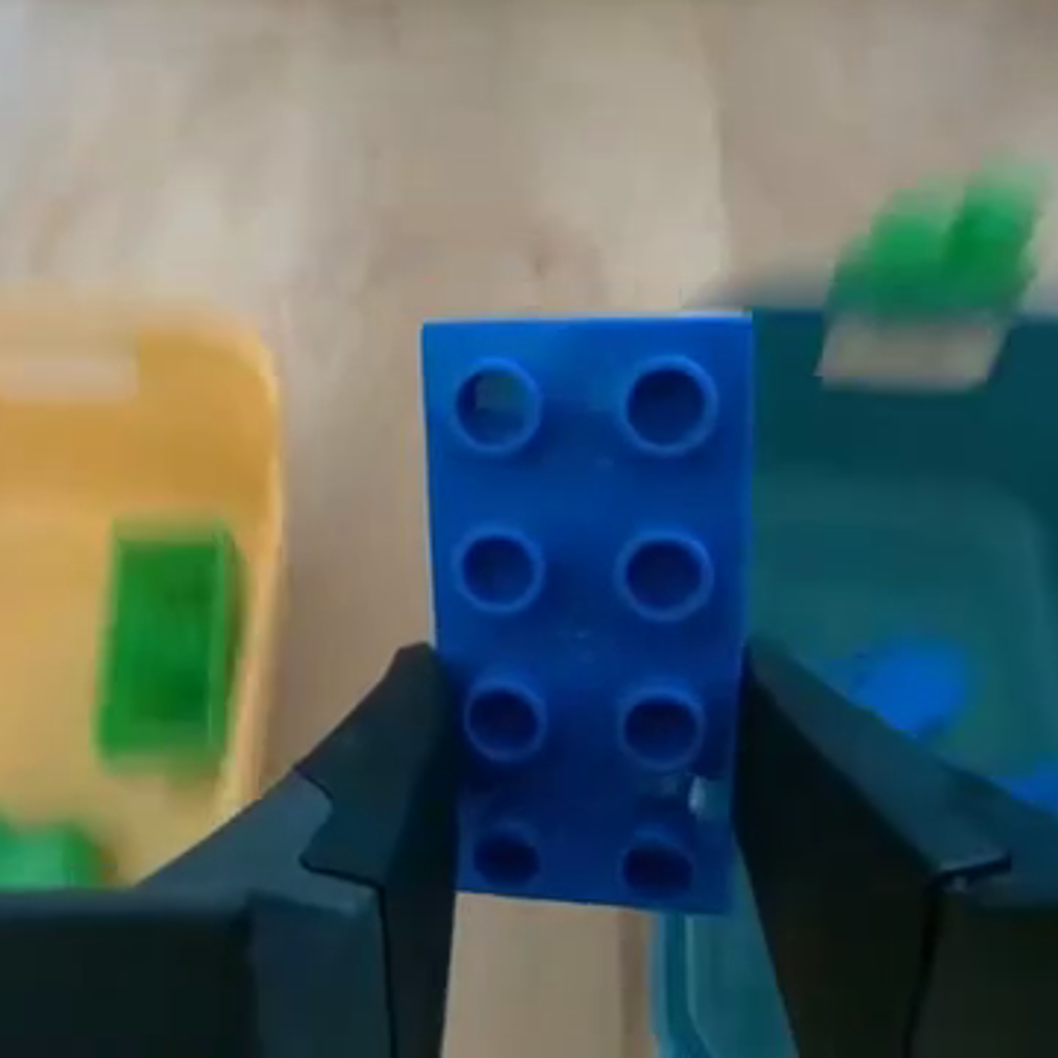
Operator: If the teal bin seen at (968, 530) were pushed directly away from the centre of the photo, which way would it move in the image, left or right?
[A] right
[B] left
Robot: A
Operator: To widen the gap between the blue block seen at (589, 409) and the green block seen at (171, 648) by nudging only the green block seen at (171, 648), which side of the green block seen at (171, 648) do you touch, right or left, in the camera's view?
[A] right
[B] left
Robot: A
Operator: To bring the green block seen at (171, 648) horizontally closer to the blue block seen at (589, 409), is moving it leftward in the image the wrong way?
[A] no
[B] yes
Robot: B
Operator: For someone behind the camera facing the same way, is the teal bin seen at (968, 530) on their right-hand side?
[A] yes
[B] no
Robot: A
